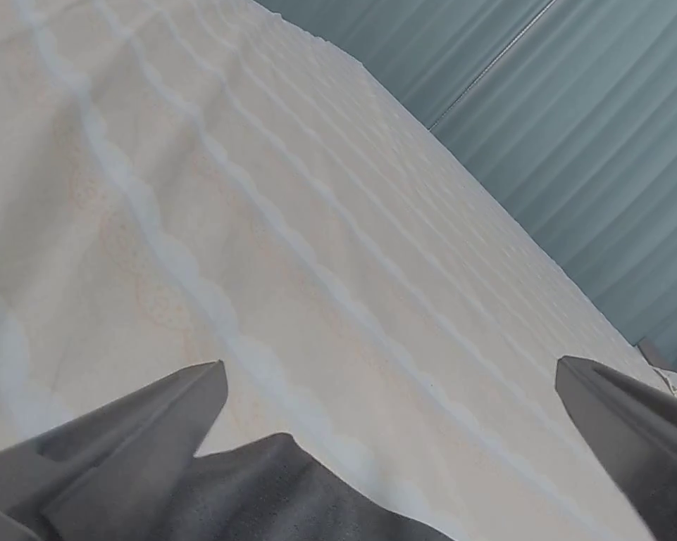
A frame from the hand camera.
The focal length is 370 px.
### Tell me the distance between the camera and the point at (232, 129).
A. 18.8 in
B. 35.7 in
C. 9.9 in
C

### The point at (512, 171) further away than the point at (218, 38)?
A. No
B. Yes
B

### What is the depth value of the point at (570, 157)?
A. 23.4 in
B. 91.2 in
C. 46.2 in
C

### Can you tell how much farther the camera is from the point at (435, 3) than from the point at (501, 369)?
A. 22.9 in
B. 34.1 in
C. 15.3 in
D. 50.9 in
B

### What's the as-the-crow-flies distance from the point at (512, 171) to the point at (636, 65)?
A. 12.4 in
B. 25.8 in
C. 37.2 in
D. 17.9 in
B

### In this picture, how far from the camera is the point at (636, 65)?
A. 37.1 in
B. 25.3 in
A

